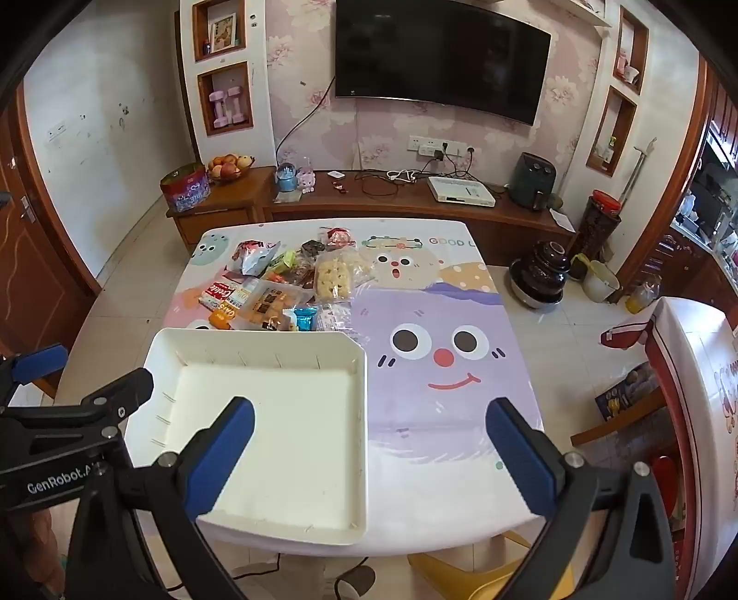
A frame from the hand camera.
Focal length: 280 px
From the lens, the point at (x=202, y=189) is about 103.3 cm away.
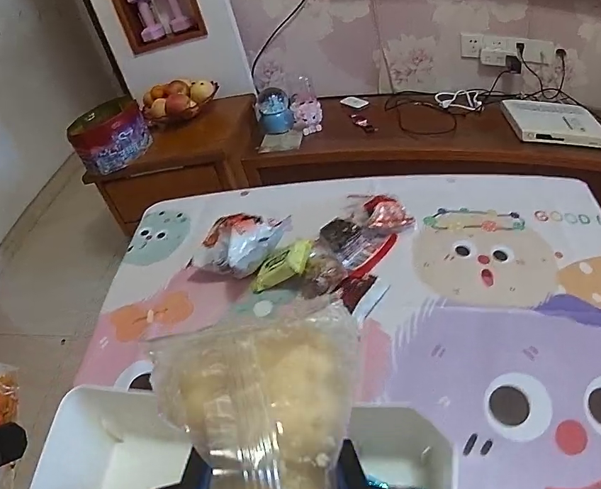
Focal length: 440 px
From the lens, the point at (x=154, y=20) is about 134.2 cm away.
